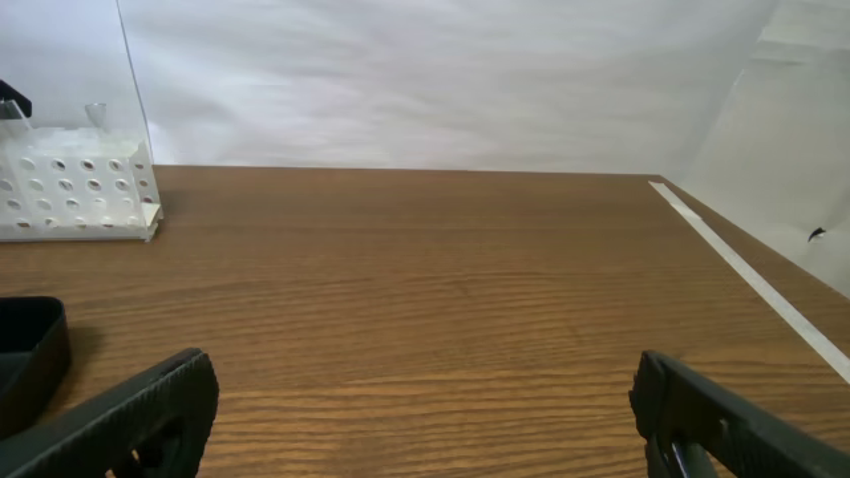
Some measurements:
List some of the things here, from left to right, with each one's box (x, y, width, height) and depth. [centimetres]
- black plastic container: [0, 297, 70, 142], 24.9 cm
- white perforated basket: [0, 127, 162, 113], 38.1 cm

